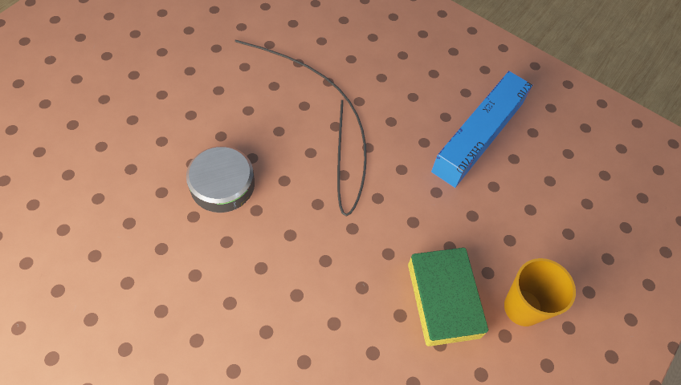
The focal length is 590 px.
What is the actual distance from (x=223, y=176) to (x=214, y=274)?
12.5 centimetres

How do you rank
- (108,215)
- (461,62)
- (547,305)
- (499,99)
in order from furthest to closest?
(461,62) → (499,99) → (108,215) → (547,305)

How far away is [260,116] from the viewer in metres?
0.841

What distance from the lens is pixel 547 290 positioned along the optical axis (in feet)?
2.311

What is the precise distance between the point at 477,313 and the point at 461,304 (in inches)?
0.81

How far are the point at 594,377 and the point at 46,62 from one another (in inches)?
33.59

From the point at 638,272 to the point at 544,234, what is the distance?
0.409 feet

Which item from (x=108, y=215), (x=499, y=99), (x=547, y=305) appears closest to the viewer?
(x=547, y=305)

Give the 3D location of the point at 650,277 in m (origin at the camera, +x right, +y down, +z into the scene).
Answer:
(0.396, 0.109, 0.753)

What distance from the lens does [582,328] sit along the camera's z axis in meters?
0.716

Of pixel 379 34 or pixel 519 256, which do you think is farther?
pixel 379 34

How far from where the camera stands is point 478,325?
0.679 m

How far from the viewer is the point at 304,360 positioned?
681 mm

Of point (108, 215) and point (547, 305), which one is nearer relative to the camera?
point (547, 305)

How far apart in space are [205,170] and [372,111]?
0.257m

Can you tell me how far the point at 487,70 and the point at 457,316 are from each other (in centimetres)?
40.8

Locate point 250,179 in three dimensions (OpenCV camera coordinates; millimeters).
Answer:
(-114, -17, 754)

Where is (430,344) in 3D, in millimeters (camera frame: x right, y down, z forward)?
(104, 177, 687)

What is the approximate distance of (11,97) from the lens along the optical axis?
0.834 metres

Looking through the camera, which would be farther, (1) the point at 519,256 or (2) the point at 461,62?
(2) the point at 461,62

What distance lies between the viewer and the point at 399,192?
79.4cm

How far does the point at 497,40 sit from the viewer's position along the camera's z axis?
934mm

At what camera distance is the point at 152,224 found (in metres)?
0.752
